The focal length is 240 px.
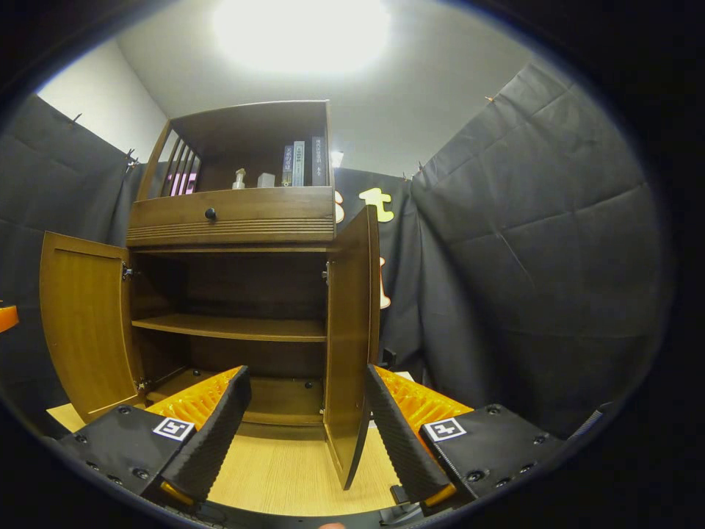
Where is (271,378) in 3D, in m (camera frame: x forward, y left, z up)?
(0.759, 0.290, -0.491)

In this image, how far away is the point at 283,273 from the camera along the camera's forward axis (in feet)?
2.675

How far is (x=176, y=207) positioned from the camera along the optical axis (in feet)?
1.444

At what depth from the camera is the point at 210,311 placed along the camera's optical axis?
0.743 metres

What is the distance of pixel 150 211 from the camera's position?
0.421m

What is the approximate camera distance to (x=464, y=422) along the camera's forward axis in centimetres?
6.4

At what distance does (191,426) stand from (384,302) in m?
1.215

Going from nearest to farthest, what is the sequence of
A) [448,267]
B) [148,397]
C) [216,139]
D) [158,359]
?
1. [148,397]
2. [158,359]
3. [216,139]
4. [448,267]

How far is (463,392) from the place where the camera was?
2.536 ft

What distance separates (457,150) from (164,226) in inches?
46.55

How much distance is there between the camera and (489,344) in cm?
73.5

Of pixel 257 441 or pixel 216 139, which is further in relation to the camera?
pixel 216 139

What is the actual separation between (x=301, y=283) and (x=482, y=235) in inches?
27.90

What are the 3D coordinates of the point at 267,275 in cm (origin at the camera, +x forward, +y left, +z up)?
(80.4, 30.2, -4.6)

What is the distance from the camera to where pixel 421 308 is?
3.862ft

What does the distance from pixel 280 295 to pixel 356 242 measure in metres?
0.612

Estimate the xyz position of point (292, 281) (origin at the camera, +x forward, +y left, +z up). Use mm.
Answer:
(819, 212, -70)

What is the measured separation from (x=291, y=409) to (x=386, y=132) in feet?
5.461

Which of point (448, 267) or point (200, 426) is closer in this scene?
point (200, 426)

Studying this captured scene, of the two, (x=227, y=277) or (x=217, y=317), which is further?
(x=227, y=277)

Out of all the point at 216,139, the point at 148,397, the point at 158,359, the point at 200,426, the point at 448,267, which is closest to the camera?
the point at 200,426

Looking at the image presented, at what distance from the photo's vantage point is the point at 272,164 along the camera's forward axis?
32.75 inches

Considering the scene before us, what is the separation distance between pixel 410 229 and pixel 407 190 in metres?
0.345
